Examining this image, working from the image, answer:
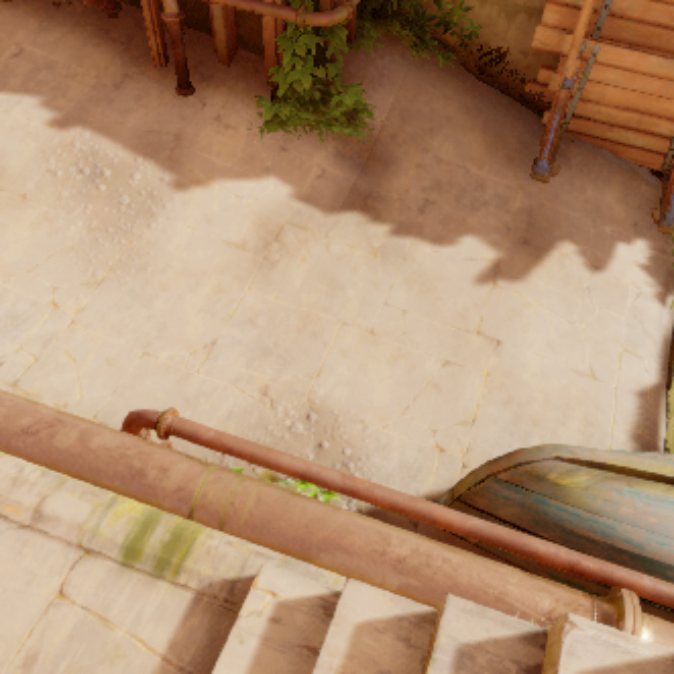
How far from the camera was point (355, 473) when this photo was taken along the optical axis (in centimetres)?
604

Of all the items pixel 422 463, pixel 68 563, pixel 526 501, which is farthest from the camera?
pixel 422 463

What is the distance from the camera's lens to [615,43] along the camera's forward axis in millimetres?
8666

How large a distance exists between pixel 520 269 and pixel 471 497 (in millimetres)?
3408

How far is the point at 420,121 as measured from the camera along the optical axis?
8.97 metres

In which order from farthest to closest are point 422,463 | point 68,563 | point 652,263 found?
point 652,263
point 422,463
point 68,563

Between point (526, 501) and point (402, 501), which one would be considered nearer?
point (402, 501)

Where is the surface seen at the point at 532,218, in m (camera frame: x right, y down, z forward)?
(2.56, -1.52, 8.33)

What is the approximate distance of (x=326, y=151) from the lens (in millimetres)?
8468

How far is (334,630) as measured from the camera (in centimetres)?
304

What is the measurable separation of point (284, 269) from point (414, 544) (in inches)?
153

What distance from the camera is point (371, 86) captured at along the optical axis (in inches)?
356

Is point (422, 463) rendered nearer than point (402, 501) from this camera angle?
No

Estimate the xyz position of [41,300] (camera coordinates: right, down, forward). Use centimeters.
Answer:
(-300, -37, 691)

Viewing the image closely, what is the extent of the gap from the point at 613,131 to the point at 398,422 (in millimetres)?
5838

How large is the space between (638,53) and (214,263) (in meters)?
6.15

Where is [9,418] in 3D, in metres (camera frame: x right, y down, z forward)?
(-2.44, 0.62, 5.06)

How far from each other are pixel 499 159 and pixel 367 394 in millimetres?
4266

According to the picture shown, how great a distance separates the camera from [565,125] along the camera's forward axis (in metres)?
9.44

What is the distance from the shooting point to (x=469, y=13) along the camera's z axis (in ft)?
30.4

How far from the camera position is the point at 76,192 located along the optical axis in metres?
7.70

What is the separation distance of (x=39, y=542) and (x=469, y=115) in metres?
7.83

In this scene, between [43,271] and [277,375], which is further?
[43,271]
